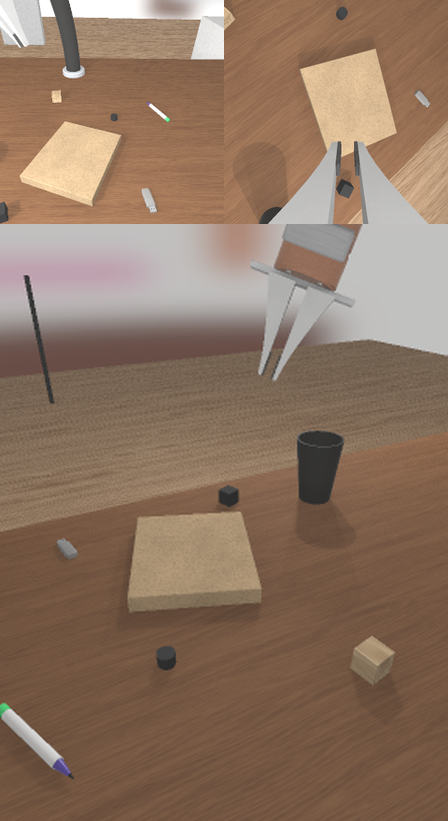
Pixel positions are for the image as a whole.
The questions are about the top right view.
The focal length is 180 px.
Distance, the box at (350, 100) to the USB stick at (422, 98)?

19.6 cm

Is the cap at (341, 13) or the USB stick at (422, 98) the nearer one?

the cap

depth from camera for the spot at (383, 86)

39.3 cm

